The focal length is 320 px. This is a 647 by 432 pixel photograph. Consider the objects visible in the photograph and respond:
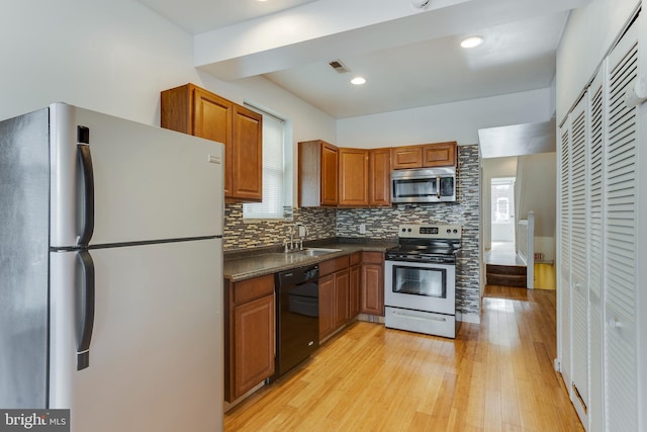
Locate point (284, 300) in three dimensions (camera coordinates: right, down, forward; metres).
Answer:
(-0.31, 0.69, 2.60)

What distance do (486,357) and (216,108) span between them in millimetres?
3224

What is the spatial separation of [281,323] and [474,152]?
3.11 m

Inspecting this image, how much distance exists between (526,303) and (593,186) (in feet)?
12.7

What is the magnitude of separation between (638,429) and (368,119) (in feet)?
13.9

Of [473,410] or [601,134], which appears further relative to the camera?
[473,410]

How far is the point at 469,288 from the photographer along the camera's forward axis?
405 cm

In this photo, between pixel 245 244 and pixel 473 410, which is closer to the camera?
pixel 473 410

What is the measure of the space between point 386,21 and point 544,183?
5.88 meters

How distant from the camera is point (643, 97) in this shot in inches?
42.1

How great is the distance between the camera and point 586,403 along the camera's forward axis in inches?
75.4

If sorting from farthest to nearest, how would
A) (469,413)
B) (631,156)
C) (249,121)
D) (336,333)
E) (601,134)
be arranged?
(336,333)
(249,121)
(469,413)
(601,134)
(631,156)

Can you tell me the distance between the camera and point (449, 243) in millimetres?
4078

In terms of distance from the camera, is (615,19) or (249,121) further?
(249,121)

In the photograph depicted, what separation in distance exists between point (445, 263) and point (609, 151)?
87.5 inches

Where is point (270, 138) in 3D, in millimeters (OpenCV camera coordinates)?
(-601, -881, 3652)

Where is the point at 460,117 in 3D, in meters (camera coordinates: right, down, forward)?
(1.76, -1.26, 4.15)

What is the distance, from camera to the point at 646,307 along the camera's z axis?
110 centimetres

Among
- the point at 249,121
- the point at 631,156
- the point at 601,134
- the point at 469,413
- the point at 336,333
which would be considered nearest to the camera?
the point at 631,156

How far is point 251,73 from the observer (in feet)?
8.94

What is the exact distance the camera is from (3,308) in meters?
1.31

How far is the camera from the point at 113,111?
2037 millimetres

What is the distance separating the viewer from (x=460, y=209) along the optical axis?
13.5ft
